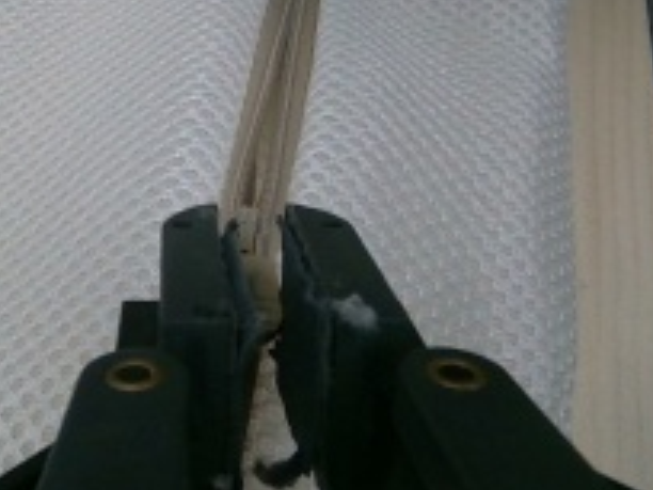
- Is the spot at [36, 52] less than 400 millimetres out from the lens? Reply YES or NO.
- YES
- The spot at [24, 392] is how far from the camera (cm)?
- 13.3 centimetres
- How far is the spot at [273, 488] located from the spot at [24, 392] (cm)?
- 5.7 centimetres
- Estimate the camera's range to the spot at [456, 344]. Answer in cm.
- 14.5 centimetres
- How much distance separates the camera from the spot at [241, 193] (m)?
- 0.154 metres
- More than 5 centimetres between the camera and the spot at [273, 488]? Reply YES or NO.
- YES
